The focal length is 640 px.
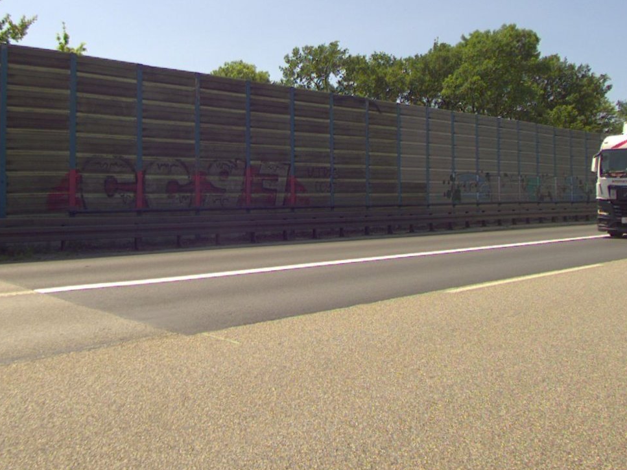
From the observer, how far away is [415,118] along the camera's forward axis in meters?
26.7

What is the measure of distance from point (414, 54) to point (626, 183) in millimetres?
56449

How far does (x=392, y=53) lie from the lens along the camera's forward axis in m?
75.4

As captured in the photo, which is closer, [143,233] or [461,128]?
[143,233]

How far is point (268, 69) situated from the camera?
71.9 metres

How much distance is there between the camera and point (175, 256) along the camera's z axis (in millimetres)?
13871

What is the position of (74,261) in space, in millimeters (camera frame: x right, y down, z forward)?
(-4923, 546, 12861)

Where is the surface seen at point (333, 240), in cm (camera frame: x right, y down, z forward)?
(55, 16, 1938)

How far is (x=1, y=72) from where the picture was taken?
14.2 metres

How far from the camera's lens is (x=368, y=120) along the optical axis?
24444 millimetres

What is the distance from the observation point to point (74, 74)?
15.6 metres

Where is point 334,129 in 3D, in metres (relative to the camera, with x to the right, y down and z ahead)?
(0.71, -3.59, 23.01)

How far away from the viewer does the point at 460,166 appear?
2928 centimetres

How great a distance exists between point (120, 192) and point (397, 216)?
34.0 ft

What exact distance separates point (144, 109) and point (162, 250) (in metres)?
4.08

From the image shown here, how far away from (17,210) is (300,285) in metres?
8.27

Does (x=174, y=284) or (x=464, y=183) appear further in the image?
(x=464, y=183)

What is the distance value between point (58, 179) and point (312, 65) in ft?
179

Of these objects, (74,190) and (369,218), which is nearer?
(74,190)

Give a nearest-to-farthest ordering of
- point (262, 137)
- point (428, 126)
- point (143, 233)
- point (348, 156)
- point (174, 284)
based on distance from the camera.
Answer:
point (174, 284) < point (143, 233) < point (262, 137) < point (348, 156) < point (428, 126)

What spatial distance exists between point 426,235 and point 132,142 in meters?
10.6

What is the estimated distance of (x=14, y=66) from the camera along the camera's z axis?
1444 centimetres

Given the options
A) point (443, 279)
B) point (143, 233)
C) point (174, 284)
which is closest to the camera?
point (174, 284)
